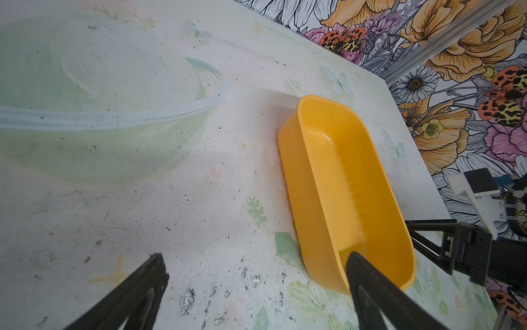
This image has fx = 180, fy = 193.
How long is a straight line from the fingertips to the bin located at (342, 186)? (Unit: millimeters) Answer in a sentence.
Measured at the fingertips, my distance to the bin is 276 mm.
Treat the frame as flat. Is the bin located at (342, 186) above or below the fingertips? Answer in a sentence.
In the frame, the bin located at (342, 186) is above the fingertips.
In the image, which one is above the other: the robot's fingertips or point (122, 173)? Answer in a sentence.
Point (122, 173) appears above the robot's fingertips in the image.
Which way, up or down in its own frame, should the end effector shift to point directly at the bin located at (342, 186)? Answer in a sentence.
To aim directly at the bin located at (342, 186), the end effector must shift, in its own frame, down.
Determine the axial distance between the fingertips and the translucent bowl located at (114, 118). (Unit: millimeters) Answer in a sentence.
Measured along the approach axis, the fingertips are short of the translucent bowl by 119 mm.
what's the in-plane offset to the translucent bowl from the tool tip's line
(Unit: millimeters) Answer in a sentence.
The alignment correction needed for the translucent bowl in the gripper frame is 145 mm left and 40 mm up.
